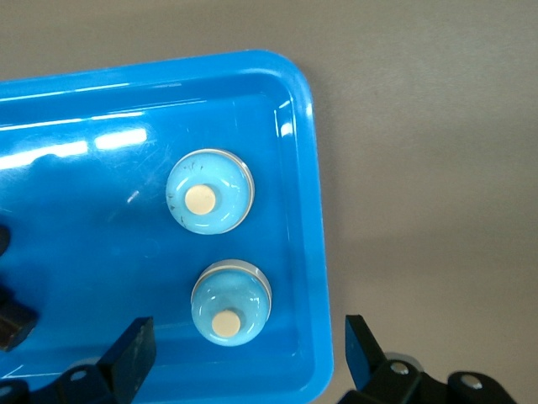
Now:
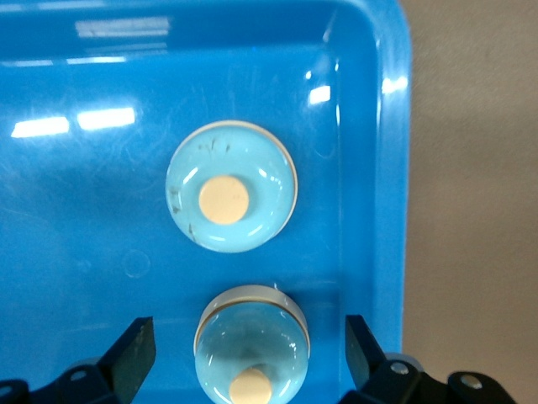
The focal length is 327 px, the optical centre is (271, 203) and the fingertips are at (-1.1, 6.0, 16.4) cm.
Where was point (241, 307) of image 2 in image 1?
[221, 272]
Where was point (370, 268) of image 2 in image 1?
[302, 241]
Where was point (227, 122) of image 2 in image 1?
[204, 150]
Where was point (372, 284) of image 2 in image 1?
[304, 253]
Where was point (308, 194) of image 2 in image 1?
[263, 193]
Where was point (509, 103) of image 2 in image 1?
[395, 124]
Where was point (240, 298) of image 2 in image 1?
[220, 267]
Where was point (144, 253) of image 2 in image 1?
[154, 240]
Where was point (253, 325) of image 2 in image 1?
[228, 283]
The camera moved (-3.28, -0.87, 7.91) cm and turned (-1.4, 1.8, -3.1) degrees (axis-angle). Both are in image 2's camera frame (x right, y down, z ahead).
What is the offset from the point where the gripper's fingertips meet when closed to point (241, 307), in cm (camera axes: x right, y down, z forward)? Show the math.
Same point in image 1: (221, 272)
Lens distortion: small
With the camera's turn undone = (221, 272) rotated by (1.4, -1.8, 3.1) degrees = (207, 261)
Parallax in y = 261 − 307 = -46 px
Pixels from centre = 261 − 203 = 58 px
Depth = (focal length × move down − pixels from centre × move ahead) ÷ parallax = (327 × (-0.87) − 58 × 7.91) ÷ (-46) = (-284.49 − 458.78) ÷ (-46) = -743.27 ÷ (-46) = 16.2 cm
Right of the camera = (x − centre x) × depth ÷ focal length = (241 − 271) × 16.2 ÷ 327 = -1.5 cm
Down from the camera = (y − centre y) × depth ÷ focal length = (307 − 203) × 16.2 ÷ 327 = 5.2 cm
From the fingertips = (right, down, depth) − fingertips = (-1.5, 5.2, 16.2) − (-1.1, 6.0, 16.4) = (-0.4, -0.8, -0.2) cm
Between the fingers? yes
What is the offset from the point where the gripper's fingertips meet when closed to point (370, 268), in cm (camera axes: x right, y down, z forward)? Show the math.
Same point in image 1: (302, 241)
Lens distortion: small
With the camera's turn undone = (302, 241) rotated by (1.4, -1.8, 3.1) degrees = (290, 234)
Parallax in x = 290 − 370 = -80 px
Pixels from centre = 290 − 271 = 19 px
Depth = (focal length × move right − pixels from centre × move ahead) ÷ parallax = (327 × (-3.28) − 19 × 7.91) ÷ (-80) = (-1072.56 − 150.29) ÷ (-80) = -1222.85 ÷ (-80) = 15.3 cm
Right of the camera = (x − centre x) × depth ÷ focal length = (370 − 271) × 15.3 ÷ 327 = 4.6 cm
Down from the camera = (y − centre y) × depth ÷ focal length = (268 − 203) × 15.3 ÷ 327 = 3.0 cm
From the fingertips = (right, down, depth) − fingertips = (4.6, 3.0, 15.3) − (-1.1, 6.0, 16.4) = (5.7, -3.0, -1.1) cm
Between the fingers? no
